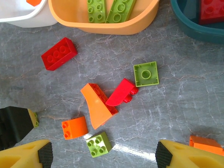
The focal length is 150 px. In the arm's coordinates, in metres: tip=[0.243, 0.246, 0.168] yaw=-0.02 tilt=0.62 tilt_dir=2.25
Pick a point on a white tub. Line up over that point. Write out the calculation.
White tub: at (18, 19)
Going straight down, the gripper lands at: (144, 113)
Error right in the picture ≈ -0.191 m
Error up in the picture ≈ 0.155 m
Picture right, in the arm's axes = (cos(yaw), sin(yaw)) = (cos(-0.02), sin(-0.02)) = (1.000, -0.020)
Picture up, in the arm's axes = (-sin(yaw), cos(yaw)) = (0.020, 1.000)
Move = error right × picture right + error up × picture up = -0.191 × (1.000, -0.020) + 0.155 × (0.020, 1.000) = (-0.188, 0.159) m
Target = tip + move = (0.243, 0.246) + (-0.188, 0.159) = (0.055, 0.405) m
Length of the move = √((-0.188)² + 0.159²) = 0.246 m
Lined up to begin with (within 0.02 m)? 0.246 ≥ 0.02, so no
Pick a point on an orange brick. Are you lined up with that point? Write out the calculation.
Orange brick: at (205, 143)
Going straight down, the gripper lands at: (144, 113)
Error right in the picture ≈ 0.076 m
Error up in the picture ≈ -0.029 m
Picture right, in the arm's axes = (cos(yaw), sin(yaw)) = (cos(-0.02), sin(-0.02)) = (1.000, -0.020)
Picture up, in the arm's axes = (-sin(yaw), cos(yaw)) = (0.020, 1.000)
Move = error right × picture right + error up × picture up = 0.076 × (1.000, -0.020) + (-0.029) × (0.020, 1.000) = (0.075, -0.031) m
Target = tip + move = (0.243, 0.246) + (0.075, -0.031) = (0.318, 0.215) m
Length of the move = √(0.075² + (-0.031)²) = 0.081 m
Lined up (within 0.02 m)? 0.081 ≥ 0.02, so no
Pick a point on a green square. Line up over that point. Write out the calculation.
Green square: at (146, 74)
Going straight down, the gripper lands at: (144, 113)
Error right in the picture ≈ 0.006 m
Error up in the picture ≈ 0.059 m
Picture right, in the arm's axes = (cos(yaw), sin(yaw)) = (cos(-0.02), sin(-0.02)) = (1.000, -0.020)
Picture up, in the arm's axes = (-sin(yaw), cos(yaw)) = (0.020, 1.000)
Move = error right × picture right + error up × picture up = 0.006 × (1.000, -0.020) + 0.059 × (0.020, 1.000) = (0.007, 0.059) m
Target = tip + move = (0.243, 0.246) + (0.007, 0.059) = (0.250, 0.305) m
Length of the move = √(0.007² + 0.059²) = 0.059 m
Lined up to begin with (within 0.02 m)? 0.059 ≥ 0.02, so no
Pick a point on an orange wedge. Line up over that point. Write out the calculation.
Orange wedge: at (96, 109)
Going straight down, the gripper lands at: (144, 113)
Error right in the picture ≈ -0.067 m
Error up in the picture ≈ 0.008 m
Picture right, in the arm's axes = (cos(yaw), sin(yaw)) = (cos(-0.02), sin(-0.02)) = (1.000, -0.020)
Picture up, in the arm's axes = (-sin(yaw), cos(yaw)) = (0.020, 1.000)
Move = error right × picture right + error up × picture up = -0.067 × (1.000, -0.020) + 0.008 × (0.020, 1.000) = (-0.067, 0.009) m
Target = tip + move = (0.243, 0.246) + (-0.067, 0.009) = (0.176, 0.255) m
Length of the move = √((-0.067)² + 0.009²) = 0.068 m
Lined up to begin with (within 0.02 m)? 0.068 ≥ 0.02, so no
